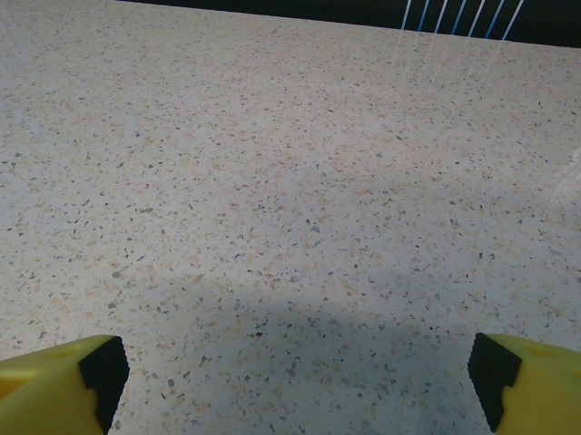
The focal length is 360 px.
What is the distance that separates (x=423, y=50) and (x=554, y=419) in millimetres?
356

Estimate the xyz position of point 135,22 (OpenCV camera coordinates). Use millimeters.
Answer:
(-162, -207, 366)

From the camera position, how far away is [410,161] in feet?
0.806

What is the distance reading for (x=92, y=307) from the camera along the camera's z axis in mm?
173

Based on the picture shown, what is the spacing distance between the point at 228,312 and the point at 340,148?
0.140 m

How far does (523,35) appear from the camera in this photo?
15.12 inches

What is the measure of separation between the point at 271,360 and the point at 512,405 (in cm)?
10.4

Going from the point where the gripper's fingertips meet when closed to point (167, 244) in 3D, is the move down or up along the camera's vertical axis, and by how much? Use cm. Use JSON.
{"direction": "up", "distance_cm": 2.2}

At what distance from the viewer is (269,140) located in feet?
0.836

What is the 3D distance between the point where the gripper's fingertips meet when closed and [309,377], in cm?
7.3

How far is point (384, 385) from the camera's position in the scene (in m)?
0.155

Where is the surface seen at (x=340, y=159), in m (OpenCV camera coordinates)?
(0.034, -0.042, 0.245)

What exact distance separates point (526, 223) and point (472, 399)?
0.384 feet

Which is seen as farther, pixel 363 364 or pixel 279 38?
pixel 279 38

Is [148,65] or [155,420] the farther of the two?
[148,65]

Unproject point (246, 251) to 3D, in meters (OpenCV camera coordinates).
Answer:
(-0.025, 0.017, 0.197)

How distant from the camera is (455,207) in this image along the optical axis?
0.221 meters

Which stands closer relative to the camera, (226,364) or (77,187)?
(226,364)

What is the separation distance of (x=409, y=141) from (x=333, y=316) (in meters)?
0.150

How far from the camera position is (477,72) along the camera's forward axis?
0.324 meters

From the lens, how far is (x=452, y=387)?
15.6 cm

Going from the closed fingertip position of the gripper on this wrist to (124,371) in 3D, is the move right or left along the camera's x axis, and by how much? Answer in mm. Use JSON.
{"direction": "left", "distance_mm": 46}

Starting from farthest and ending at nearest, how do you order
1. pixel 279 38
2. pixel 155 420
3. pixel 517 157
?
pixel 279 38 > pixel 517 157 > pixel 155 420

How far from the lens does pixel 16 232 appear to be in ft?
0.655

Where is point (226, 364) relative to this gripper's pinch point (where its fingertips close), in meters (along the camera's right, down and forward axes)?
(-0.031, 0.030, 0.066)

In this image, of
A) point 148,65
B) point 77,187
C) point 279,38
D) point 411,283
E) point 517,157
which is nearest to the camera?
point 411,283

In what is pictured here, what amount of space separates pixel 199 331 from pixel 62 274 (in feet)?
0.269
